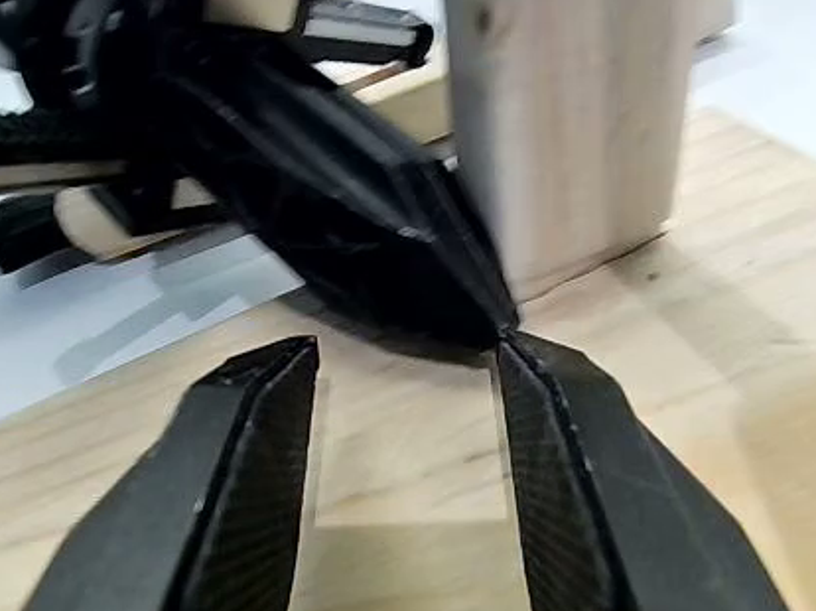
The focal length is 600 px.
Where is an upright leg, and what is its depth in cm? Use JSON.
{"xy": [578, 36], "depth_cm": 9.9}
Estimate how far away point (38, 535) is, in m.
0.110
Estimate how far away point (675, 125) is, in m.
0.114
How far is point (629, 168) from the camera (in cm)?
11.6
